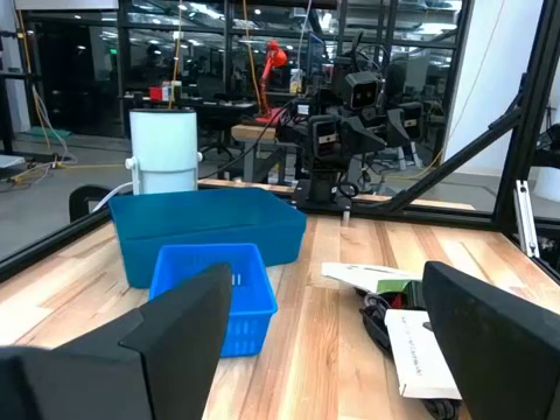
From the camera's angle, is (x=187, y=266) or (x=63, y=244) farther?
(x=63, y=244)

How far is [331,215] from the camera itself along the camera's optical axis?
772 millimetres

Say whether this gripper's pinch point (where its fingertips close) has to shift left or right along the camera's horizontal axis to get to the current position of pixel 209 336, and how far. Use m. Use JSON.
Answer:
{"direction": "left", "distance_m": 0.031}

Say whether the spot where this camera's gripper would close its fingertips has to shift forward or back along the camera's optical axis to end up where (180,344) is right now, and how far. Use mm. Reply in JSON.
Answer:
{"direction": "back", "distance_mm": 37}

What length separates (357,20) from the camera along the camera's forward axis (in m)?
3.909

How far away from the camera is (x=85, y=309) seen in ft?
1.379

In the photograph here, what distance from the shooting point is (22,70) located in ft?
12.530

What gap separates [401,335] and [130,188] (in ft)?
1.839

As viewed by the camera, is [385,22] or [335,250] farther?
[385,22]

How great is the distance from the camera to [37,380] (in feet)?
0.127

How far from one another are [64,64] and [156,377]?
17.595 ft

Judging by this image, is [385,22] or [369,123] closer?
[369,123]

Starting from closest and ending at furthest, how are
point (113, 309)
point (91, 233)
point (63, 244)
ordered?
point (113, 309) → point (63, 244) → point (91, 233)

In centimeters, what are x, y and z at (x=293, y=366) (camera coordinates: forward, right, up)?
(34.9, 1.3, -14.6)

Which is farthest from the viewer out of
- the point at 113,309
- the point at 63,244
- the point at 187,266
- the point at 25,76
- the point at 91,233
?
the point at 25,76

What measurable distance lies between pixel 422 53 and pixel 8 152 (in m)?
4.390

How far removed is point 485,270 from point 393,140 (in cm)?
24.7

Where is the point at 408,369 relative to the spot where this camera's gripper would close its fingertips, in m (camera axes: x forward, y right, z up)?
(0.179, 0.086, -0.104)

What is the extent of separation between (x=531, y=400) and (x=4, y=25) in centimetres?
519.1

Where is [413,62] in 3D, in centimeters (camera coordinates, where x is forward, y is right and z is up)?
(395.6, 142.2, 156.9)

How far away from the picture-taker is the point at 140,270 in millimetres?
459

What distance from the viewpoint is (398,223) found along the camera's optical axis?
752 mm

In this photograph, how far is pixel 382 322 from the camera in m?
0.388

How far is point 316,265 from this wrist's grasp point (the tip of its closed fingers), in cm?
45.0

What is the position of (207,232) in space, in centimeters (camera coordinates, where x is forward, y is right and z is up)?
(47.7, -9.0, -2.9)

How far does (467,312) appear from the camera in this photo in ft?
0.267

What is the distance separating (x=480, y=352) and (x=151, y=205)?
59.3 centimetres
